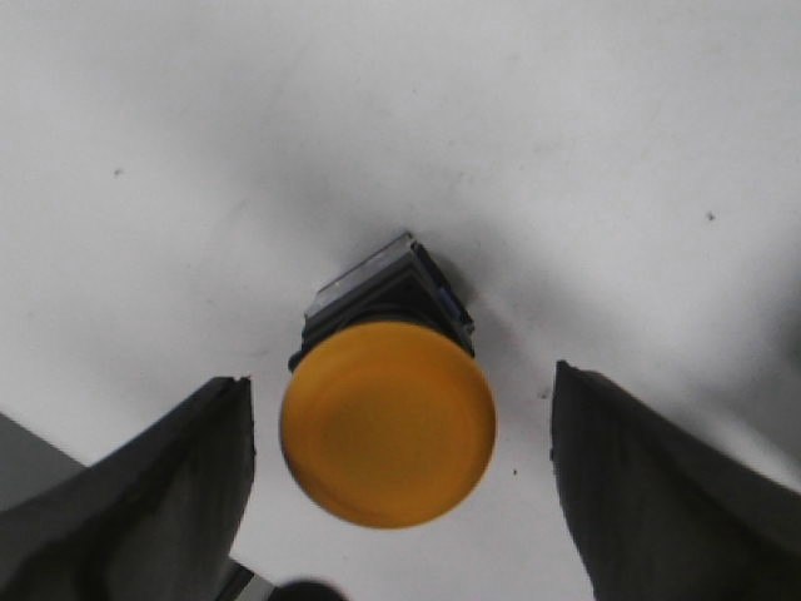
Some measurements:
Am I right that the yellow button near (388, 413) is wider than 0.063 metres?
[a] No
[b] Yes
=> a
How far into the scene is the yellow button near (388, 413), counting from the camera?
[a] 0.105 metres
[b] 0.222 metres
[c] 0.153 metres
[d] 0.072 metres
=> a
